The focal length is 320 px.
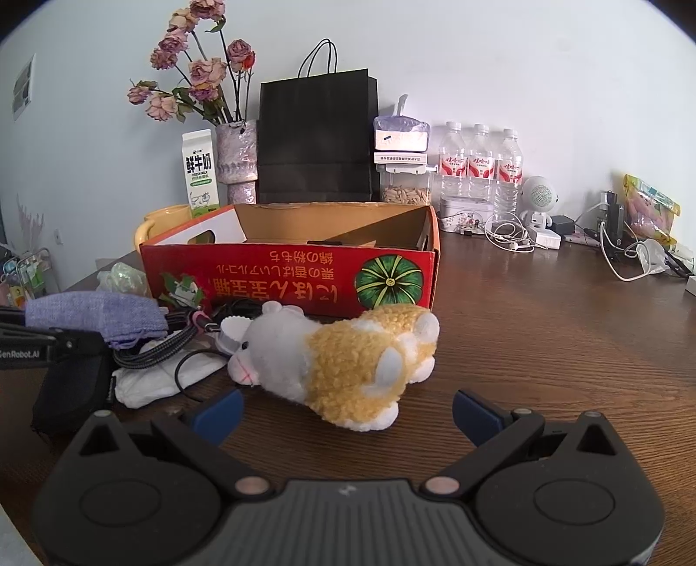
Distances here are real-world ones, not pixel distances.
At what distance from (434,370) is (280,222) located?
374 millimetres

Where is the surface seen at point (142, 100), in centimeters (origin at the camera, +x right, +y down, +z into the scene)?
(-52.5, -54.6, 56.6)

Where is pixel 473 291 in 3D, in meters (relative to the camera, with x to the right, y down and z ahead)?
(0.144, -0.026, 0.355)

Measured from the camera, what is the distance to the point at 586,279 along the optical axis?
40.0 centimetres

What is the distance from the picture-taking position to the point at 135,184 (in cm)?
88.3

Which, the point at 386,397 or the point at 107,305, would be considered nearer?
the point at 386,397

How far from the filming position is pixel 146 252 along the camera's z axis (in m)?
0.32

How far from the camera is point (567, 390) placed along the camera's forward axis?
8.02 inches

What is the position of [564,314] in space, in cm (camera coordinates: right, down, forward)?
(24.2, -0.1, 30.6)

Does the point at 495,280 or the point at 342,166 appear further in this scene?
the point at 342,166

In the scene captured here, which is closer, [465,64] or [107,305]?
[107,305]

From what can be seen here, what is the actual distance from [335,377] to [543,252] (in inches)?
20.30

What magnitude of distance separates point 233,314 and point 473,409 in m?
0.23

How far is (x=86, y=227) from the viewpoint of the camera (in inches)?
41.06

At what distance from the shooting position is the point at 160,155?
809 millimetres

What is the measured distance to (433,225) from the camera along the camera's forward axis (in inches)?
12.98

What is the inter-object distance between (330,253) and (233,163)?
53.4cm

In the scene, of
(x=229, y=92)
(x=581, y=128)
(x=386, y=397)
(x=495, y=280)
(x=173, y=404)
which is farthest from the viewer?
(x=229, y=92)

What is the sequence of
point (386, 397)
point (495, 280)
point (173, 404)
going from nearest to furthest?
point (386, 397) → point (173, 404) → point (495, 280)

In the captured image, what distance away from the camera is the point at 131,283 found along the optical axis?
0.30 m

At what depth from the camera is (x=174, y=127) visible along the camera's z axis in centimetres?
75.6

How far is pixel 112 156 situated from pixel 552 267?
136.2 centimetres

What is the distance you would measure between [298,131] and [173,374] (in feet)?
1.90
